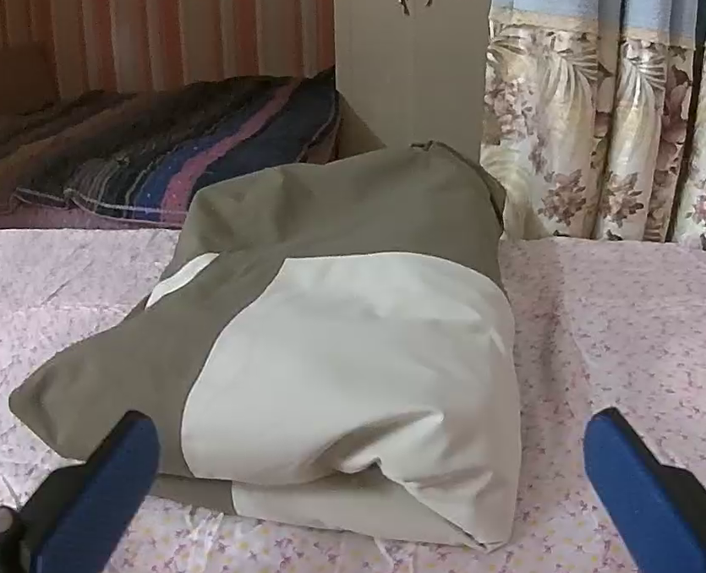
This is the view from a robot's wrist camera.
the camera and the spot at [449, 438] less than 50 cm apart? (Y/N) Y
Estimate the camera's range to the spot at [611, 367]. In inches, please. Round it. I'd estimate 14 in.
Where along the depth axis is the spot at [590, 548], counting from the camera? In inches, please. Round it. Estimated at 9 in.
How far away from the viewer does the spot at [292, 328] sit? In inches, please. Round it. Close to 10 in.
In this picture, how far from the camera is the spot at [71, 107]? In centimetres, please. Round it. Somewhere near 273 cm.
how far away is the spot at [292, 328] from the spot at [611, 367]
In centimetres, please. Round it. The distance is about 24 cm.
